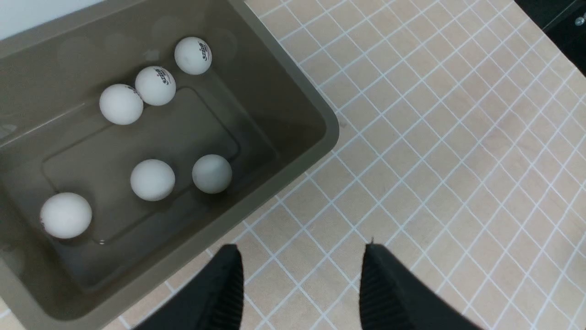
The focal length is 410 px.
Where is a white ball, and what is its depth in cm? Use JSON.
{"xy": [66, 210], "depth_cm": 35.6}
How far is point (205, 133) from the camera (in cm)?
46.1
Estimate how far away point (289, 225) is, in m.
0.453
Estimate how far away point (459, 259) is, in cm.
50.8
